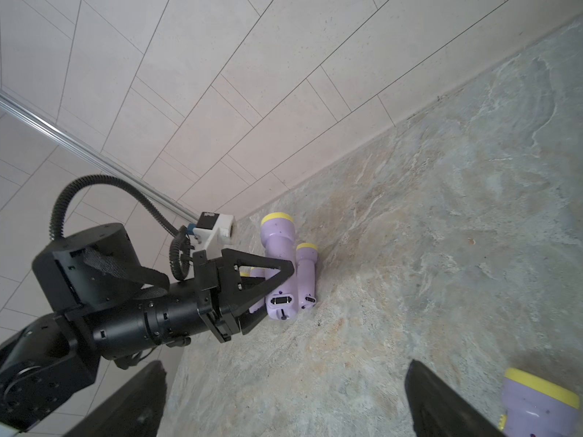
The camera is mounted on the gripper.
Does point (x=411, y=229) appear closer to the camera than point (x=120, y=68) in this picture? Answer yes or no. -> Yes
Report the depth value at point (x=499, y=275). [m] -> Approximately 0.306 metres
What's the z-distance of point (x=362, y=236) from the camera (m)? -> Approximately 0.480 metres
